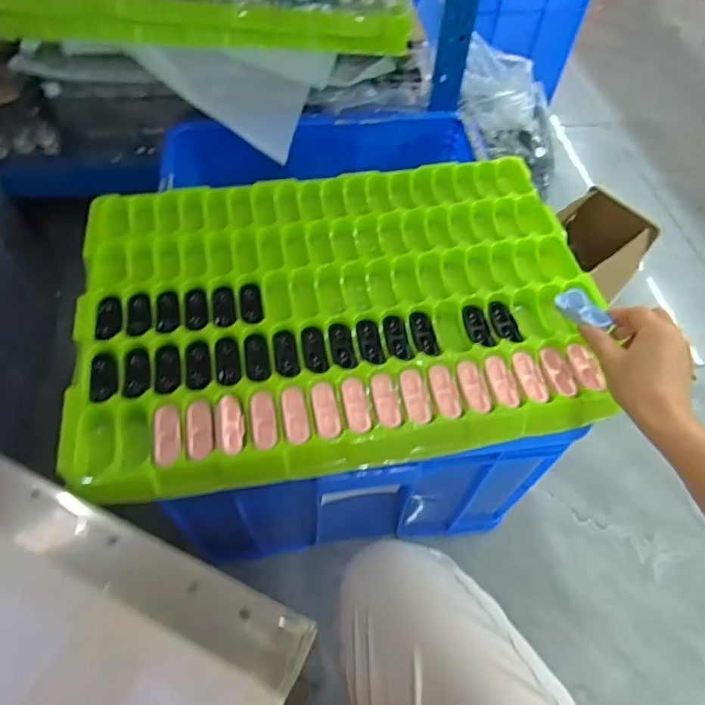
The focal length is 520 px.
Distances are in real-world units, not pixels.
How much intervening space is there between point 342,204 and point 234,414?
1.130 feet

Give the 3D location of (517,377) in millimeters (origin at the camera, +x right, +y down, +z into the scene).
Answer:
(176, 26, 551)

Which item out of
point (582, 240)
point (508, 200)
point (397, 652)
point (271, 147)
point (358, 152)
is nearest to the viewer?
point (397, 652)

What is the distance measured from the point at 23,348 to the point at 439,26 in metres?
0.87

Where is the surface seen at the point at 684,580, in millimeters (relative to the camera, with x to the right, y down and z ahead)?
(509, 350, 793)

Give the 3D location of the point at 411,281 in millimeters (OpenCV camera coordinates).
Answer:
(73, -87, 636)

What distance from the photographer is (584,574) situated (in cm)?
78.8

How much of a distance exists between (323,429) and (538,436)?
0.735ft

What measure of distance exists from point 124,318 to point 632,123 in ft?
5.45

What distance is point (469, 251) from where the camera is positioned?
64.2 cm

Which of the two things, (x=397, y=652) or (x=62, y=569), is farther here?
(x=397, y=652)

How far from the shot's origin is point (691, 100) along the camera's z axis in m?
1.55

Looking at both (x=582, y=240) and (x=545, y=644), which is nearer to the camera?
(x=545, y=644)

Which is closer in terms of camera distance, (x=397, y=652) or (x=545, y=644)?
(x=397, y=652)

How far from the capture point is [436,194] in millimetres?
722

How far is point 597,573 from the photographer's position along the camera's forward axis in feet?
2.59

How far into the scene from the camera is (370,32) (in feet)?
2.39

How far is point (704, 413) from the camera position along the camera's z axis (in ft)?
3.31

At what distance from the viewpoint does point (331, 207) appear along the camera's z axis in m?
0.71

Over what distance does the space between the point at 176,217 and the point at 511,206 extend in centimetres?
44.7

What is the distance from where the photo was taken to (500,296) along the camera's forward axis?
0.60 meters

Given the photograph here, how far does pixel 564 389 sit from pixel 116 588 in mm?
442

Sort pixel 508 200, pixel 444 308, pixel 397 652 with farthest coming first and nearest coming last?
pixel 508 200 > pixel 444 308 > pixel 397 652
